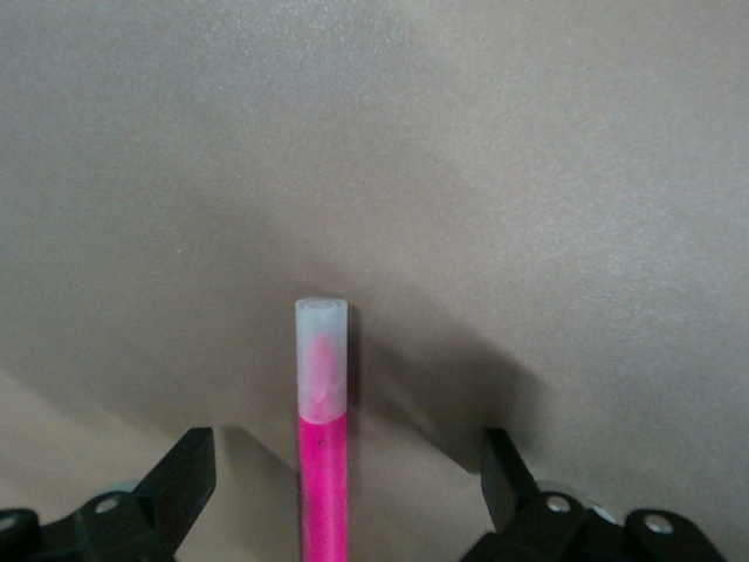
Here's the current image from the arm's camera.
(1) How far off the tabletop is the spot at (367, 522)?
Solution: 0.000m
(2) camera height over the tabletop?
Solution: 0.132m
